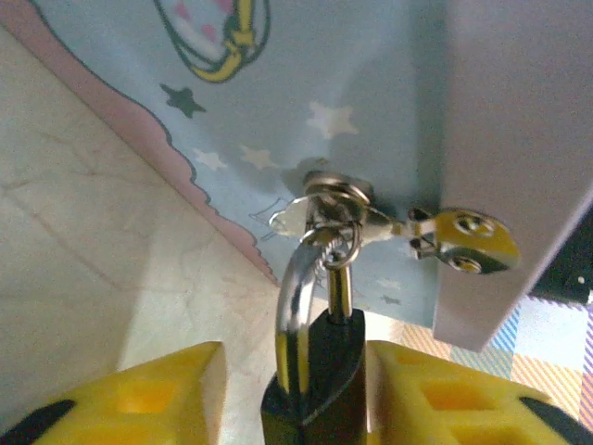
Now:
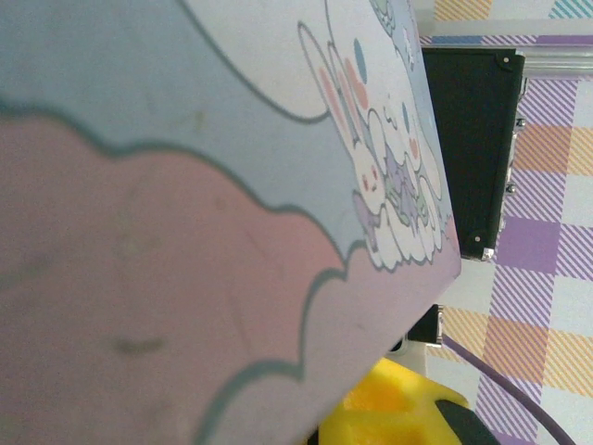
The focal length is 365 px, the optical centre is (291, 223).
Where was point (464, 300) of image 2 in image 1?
[550, 352]
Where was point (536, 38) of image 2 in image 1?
out of view
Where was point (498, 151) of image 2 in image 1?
out of view
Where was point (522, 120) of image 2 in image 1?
out of view
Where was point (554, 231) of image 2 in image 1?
out of view
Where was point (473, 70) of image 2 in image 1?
hidden
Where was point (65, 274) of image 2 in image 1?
out of view
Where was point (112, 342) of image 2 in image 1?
out of view
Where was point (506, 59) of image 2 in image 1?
out of view
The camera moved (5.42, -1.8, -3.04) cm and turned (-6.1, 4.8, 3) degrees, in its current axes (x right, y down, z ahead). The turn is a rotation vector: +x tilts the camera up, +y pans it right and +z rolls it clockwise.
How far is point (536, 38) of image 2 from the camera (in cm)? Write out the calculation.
Same point in image 1: out of view, so can't triangulate
Depth by eye ≈ 63.4 cm
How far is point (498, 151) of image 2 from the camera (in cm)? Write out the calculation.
Same point in image 1: out of view, so can't triangulate
Depth by eye ≈ 48.5 cm
